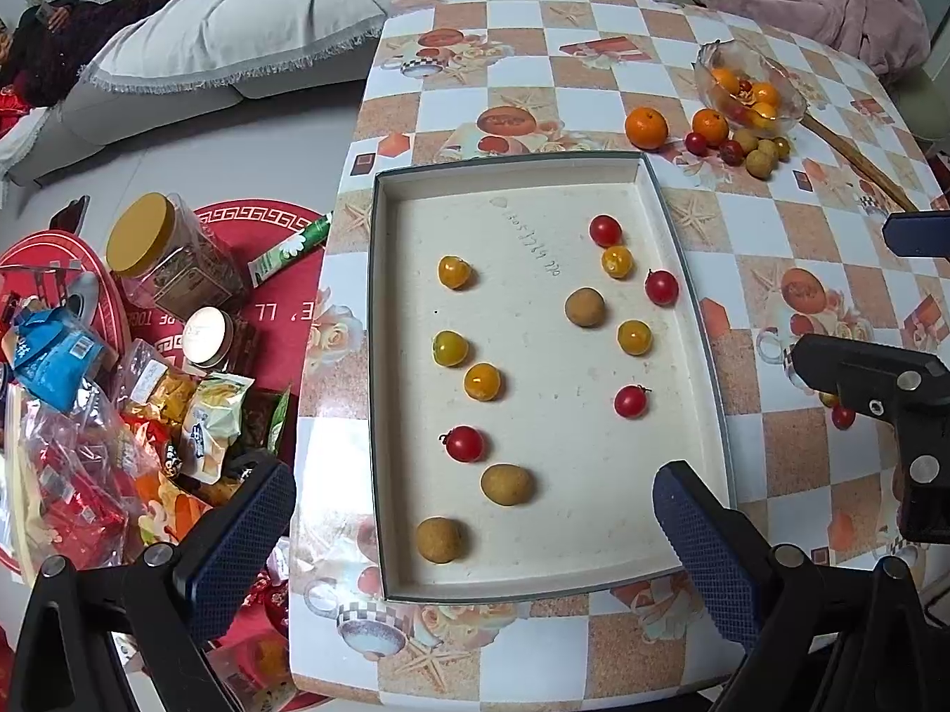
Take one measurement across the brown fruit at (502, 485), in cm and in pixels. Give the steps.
True span ≈ 3.1 cm
Edges: (480, 485), (534, 485)
Apparent span = 534 - 480 = 54 px
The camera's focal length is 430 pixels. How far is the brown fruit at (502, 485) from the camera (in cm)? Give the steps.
Depth = focal length * true span / apparent span = 430 * 3.1 / 54 = 24.7 cm
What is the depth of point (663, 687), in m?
0.194
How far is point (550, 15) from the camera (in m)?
0.415
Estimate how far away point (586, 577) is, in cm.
22.1
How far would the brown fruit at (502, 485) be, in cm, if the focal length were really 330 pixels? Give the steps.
Depth = focal length * true span / apparent span = 330 * 3.1 / 54 = 18.9 cm
